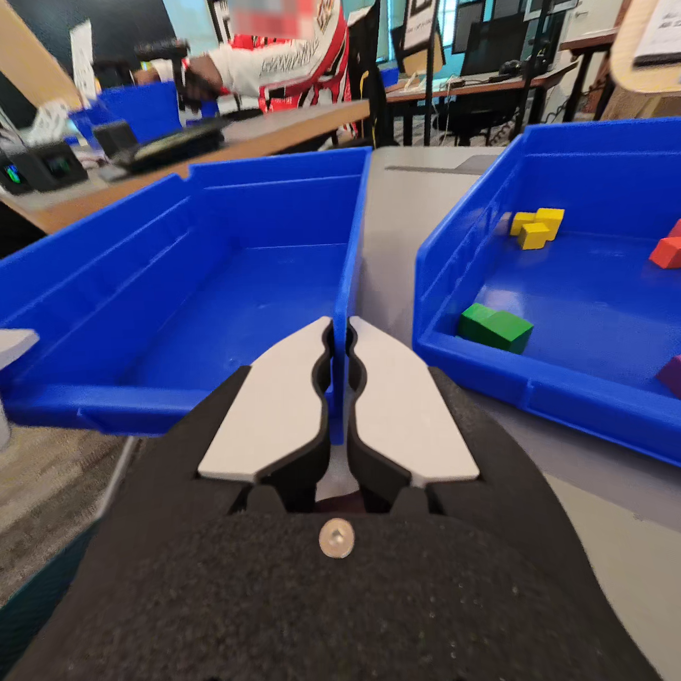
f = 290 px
Of the point at (551, 621) and the point at (119, 335), which lies nearer to the camera?
I'd say the point at (551, 621).
Of the point at (176, 518) and the point at (39, 441), which lies nearer to the camera?
I'd say the point at (176, 518).
Of the point at (642, 253) and the point at (442, 453), which lies nearer to the camera?
I'd say the point at (442, 453).
